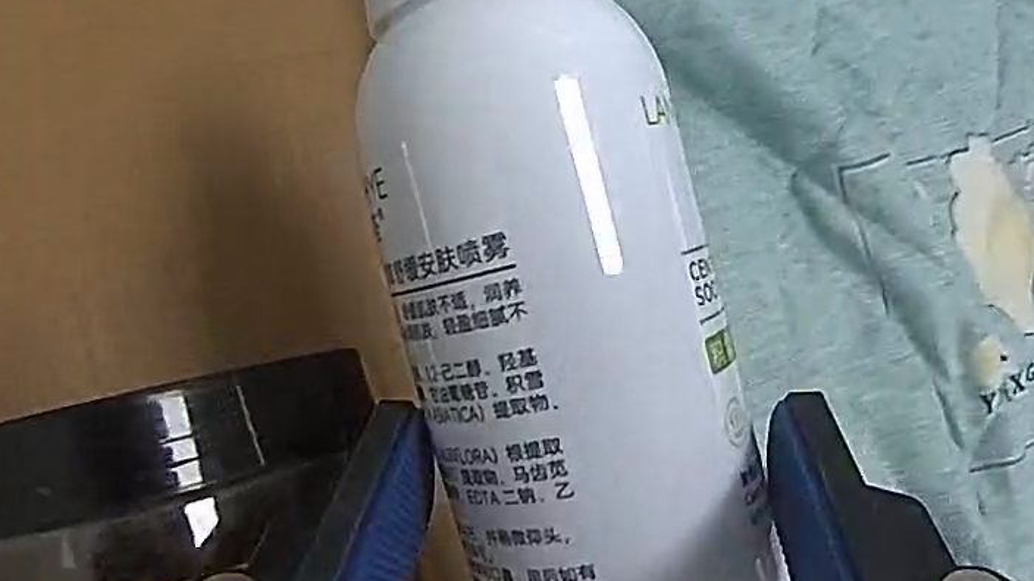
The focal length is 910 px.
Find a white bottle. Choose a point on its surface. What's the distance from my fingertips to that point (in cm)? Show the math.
Where the fingertips would meet: at (600, 418), depth ≈ 13.1 cm
White bottle: at (539, 234), depth ≈ 10.2 cm
Forward = object depth − fingertip depth = 10.2 − 13.1 = -2.9 cm
Right of the fingertips ≈ -0.7 cm
Down from the fingertips ≈ -2.9 cm
Distance = √(forward² + right² + down²) = √((-2.9)² + (-0.7)² + (-2.9)²) = 4.2 cm
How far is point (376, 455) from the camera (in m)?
0.10
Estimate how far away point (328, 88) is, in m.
0.23
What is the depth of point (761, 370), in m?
0.27
